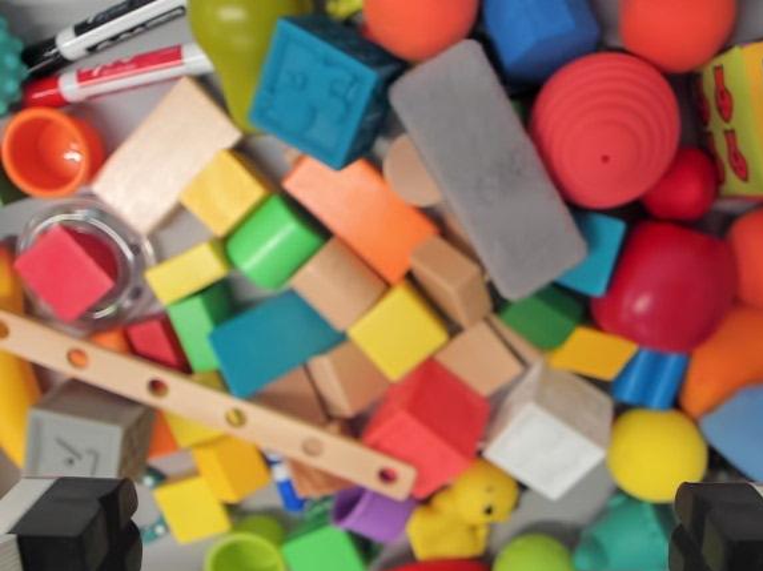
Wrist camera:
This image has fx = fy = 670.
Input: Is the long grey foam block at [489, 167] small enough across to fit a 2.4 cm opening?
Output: no
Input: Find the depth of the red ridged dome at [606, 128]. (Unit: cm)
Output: About 34.0 cm.
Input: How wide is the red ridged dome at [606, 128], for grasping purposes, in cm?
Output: Somewhere near 7.5 cm.
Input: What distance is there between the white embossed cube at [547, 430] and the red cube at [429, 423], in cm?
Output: ~7.2 cm
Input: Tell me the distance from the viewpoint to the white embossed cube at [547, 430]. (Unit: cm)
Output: That's 40.7 cm.
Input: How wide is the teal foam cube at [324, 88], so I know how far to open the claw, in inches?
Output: The teal foam cube at [324, 88]: about 2.7 in.
